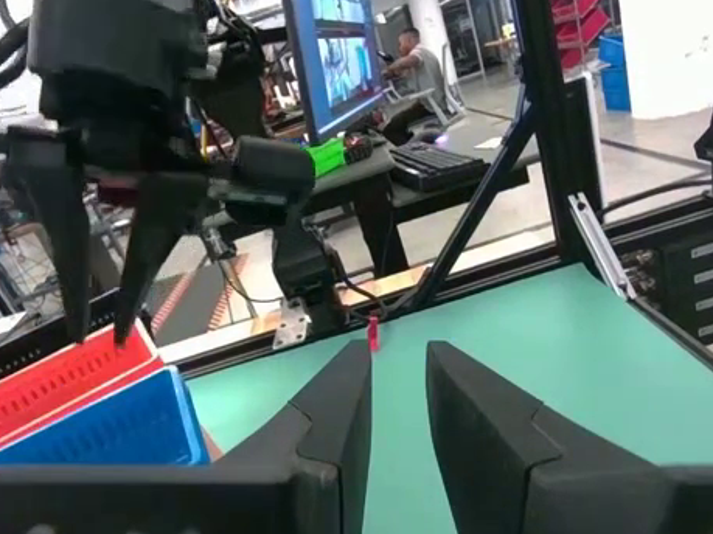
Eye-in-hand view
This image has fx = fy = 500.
How far does pixel (614, 114) lie from the point of view of this shot?
Options: 856.7 cm | 482.2 cm
482.2 cm

How far does pixel (406, 519) lie from the point of view of this shot?
Options: 4.7 cm | 19.9 cm | 9.6 cm | 41.1 cm
41.1 cm

How far does pixel (66, 142) lie from the point of view of this shot?
Options: 12.6 cm | 21.7 cm
21.7 cm

How far does pixel (337, 416) lie from the point of view of this shot?
Options: 13.7 cm | 27.3 cm | 6.9 cm
6.9 cm

How far does pixel (665, 86) lie from the point of view of this shot?
Options: 417.0 cm | 250.2 cm
417.0 cm

How far does pixel (392, 409) lie from the point of view of this shot?
Options: 36.6 cm | 79.8 cm | 24.8 cm | 54.1 cm
54.1 cm

